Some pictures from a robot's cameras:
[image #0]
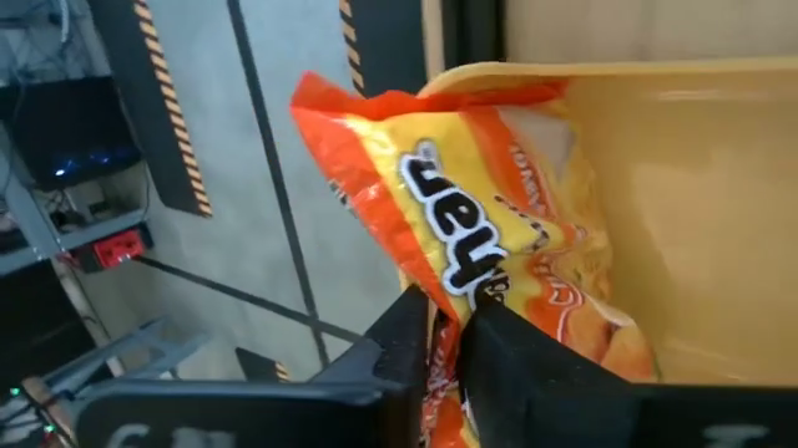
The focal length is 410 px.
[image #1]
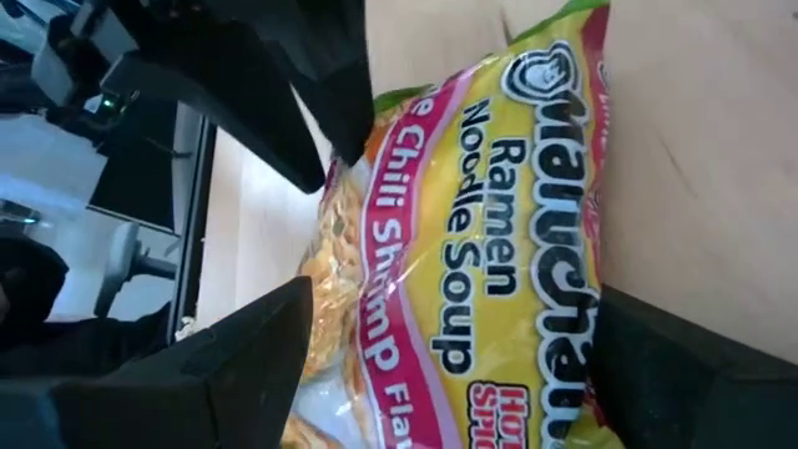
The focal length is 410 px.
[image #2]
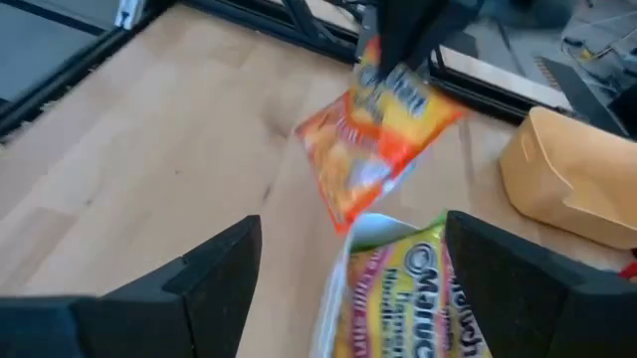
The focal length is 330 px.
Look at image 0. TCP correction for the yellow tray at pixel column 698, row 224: 4 inches to the right and 0 inches up
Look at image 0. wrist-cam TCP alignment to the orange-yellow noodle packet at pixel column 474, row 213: 0 inches to the right and 1 inch up
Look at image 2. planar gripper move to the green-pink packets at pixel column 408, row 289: 2 inches to the right and 3 inches down
